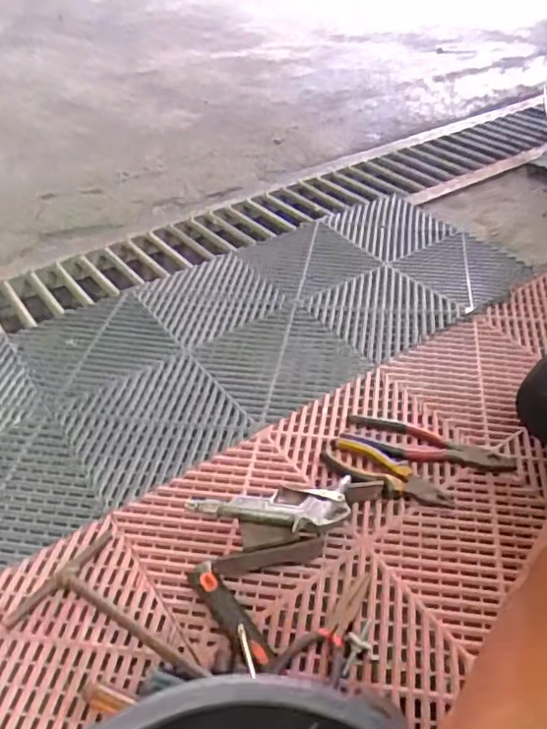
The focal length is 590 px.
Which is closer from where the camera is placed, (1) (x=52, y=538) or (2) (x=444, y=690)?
(2) (x=444, y=690)

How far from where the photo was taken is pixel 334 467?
70.1cm

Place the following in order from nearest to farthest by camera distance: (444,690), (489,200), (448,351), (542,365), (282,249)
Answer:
(444,690) < (542,365) < (448,351) < (282,249) < (489,200)

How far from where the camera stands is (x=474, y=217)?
1.227 metres

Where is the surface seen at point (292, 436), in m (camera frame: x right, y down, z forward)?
(0.025, 0.091, 0.752)

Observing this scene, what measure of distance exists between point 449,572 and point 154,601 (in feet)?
0.977

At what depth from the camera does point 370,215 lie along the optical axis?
46.88 inches

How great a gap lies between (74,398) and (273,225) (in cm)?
59.0

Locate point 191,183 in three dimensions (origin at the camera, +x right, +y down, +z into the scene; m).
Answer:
(-0.197, -0.440, 1.445)

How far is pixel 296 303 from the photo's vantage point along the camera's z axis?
97.5 cm

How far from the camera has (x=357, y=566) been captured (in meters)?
0.615

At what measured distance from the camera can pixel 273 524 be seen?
0.590 meters

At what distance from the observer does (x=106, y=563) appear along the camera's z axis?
0.638 m

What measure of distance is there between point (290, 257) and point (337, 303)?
0.180 meters

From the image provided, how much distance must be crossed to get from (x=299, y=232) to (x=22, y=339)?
549 mm

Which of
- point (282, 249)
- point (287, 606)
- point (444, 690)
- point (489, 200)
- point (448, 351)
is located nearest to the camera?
point (444, 690)

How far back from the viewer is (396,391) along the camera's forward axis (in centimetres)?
80.3

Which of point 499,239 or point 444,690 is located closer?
point 444,690

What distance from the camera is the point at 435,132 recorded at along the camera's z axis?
1.660 metres

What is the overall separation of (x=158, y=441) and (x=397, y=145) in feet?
3.842

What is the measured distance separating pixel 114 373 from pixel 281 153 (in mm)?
939

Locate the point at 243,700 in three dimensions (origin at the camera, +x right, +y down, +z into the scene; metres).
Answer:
(-0.015, 0.168, 0.300)

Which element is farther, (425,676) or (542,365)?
(542,365)
